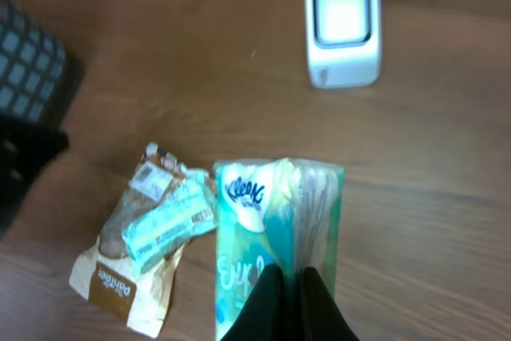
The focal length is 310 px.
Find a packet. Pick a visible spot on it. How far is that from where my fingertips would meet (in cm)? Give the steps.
Where the fingertips would meet: at (299, 281), depth ≈ 9.5 cm
Packet: at (123, 280), depth ≈ 39.0 cm
Ahead = object depth − fingertip depth = 39.0 − 9.5 = 29.5 cm
Right of the fingertips ≈ -22.6 cm
Down from the fingertips ≈ 10.8 cm
Straight-line distance = √(ahead² + right² + down²) = √(29.5² + (-22.6)² + 10.8²) = 38.7 cm
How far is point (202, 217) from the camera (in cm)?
38.5
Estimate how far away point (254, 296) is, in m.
0.072
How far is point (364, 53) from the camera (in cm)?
37.4
